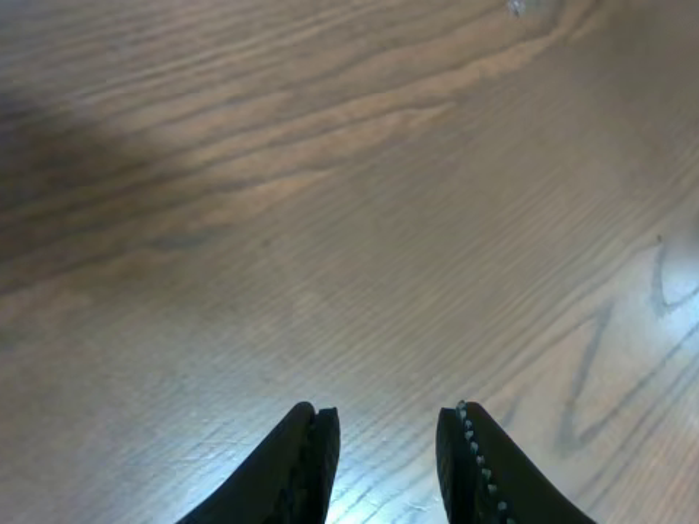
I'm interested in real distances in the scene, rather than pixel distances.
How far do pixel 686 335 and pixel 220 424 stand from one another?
13.75 inches

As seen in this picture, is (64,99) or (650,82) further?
(650,82)

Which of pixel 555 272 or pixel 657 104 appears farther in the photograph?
pixel 657 104

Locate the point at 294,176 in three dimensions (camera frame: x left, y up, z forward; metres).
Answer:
(0.030, 0.047, 0.267)

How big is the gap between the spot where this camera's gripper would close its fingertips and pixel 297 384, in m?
0.157

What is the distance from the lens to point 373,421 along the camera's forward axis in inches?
10.03

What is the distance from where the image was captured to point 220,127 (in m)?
0.259

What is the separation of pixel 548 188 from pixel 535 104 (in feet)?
0.217

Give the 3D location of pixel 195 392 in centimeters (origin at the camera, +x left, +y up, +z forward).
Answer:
(7.2, -6.2, 23.0)

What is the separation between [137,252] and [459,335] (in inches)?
7.12

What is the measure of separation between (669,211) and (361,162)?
0.896 ft

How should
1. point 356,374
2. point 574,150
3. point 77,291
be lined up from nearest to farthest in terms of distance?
point 77,291 → point 356,374 → point 574,150

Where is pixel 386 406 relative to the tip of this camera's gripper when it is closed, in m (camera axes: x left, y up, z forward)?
(-0.014, -0.046, 0.164)

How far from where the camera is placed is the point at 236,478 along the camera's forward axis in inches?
2.61

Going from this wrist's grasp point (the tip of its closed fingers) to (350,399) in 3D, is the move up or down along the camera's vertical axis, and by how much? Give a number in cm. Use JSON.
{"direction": "down", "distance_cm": 3.9}

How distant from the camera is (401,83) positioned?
0.999 ft

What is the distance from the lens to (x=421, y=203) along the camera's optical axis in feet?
0.958

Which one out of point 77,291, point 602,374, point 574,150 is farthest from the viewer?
point 574,150

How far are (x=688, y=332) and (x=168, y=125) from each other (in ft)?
1.298

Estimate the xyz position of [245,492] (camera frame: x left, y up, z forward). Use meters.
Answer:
(0.013, -0.030, 0.063)

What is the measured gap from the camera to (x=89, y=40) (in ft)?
0.805

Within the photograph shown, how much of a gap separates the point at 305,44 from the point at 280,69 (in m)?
0.024

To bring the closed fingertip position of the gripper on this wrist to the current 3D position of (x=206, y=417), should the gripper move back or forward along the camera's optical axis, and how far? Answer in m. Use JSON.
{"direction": "forward", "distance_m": 0.134}

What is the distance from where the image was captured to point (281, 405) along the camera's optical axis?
0.791ft

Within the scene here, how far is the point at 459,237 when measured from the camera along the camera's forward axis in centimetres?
29.6

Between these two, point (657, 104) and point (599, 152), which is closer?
point (599, 152)

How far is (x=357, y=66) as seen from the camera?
0.970 ft
